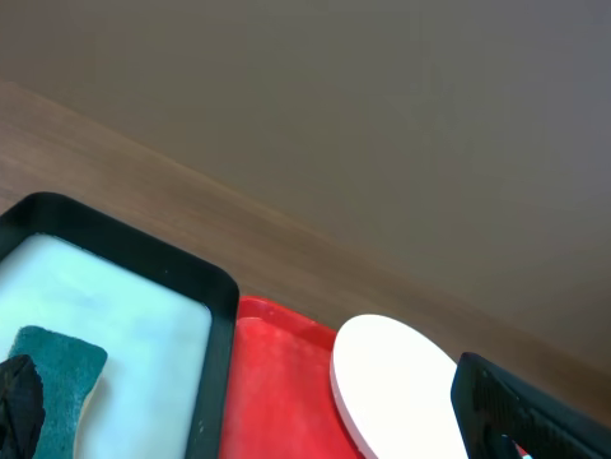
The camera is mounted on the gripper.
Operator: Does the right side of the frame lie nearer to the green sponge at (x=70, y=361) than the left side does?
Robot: No.
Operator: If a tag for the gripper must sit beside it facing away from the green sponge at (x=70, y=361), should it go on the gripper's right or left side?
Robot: Right.
